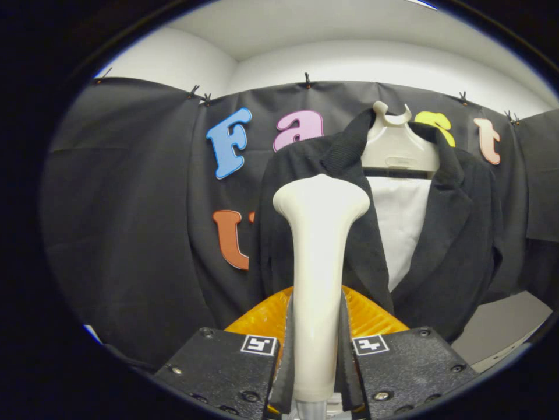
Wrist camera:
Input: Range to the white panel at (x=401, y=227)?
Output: 201 millimeters.
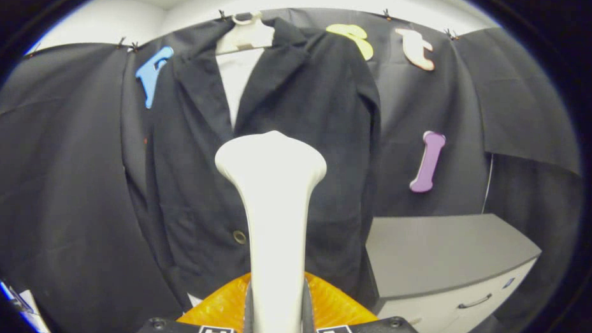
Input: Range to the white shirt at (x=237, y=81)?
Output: 310 millimeters.
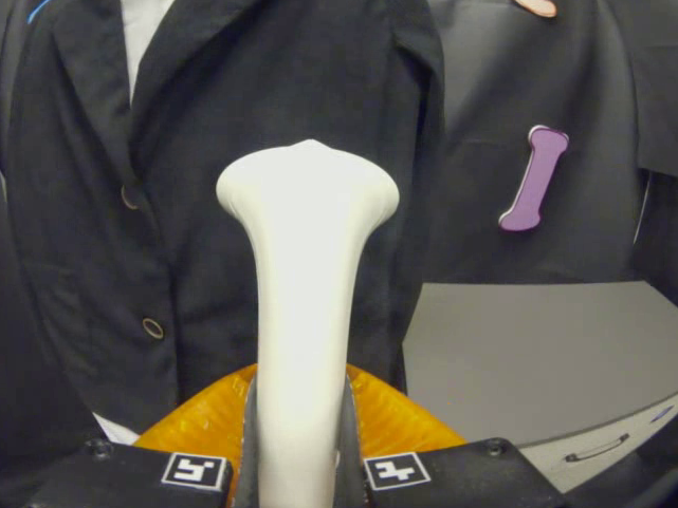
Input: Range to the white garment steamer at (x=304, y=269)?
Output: 126 millimeters.
